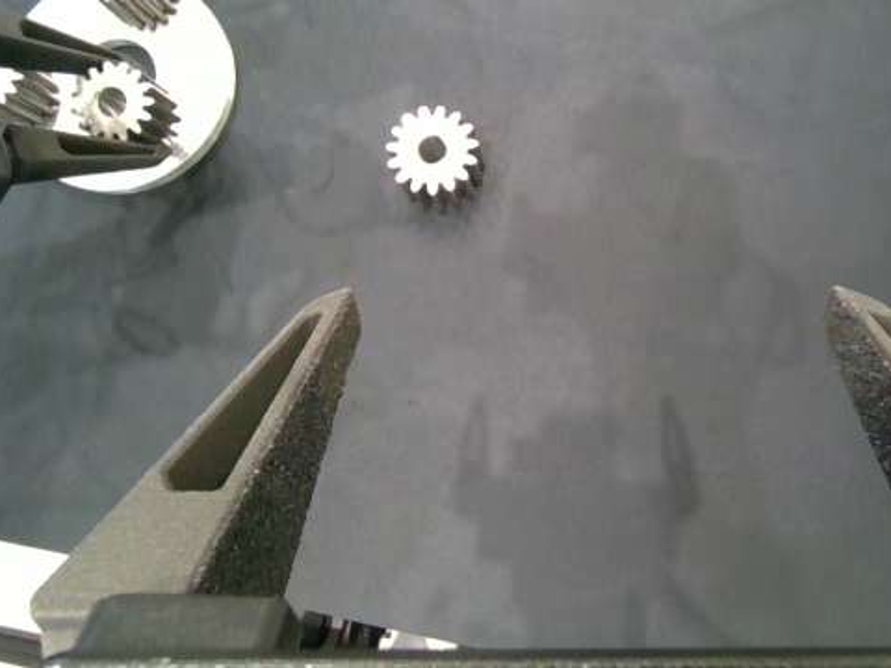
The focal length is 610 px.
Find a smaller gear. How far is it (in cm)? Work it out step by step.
Location: (439, 166)
Edges: (401, 117), (472, 196)
Span in the image = √((472 - 401)² + (196 - 117)²) = 106 px
Actual span ≈ 5.6 cm
Distance = focal length · actual span / span in the image = 610 · 5.6 / 106 = 32.2 cm
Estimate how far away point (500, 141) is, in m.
0.353
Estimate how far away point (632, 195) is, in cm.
34.7
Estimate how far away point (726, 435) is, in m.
0.330
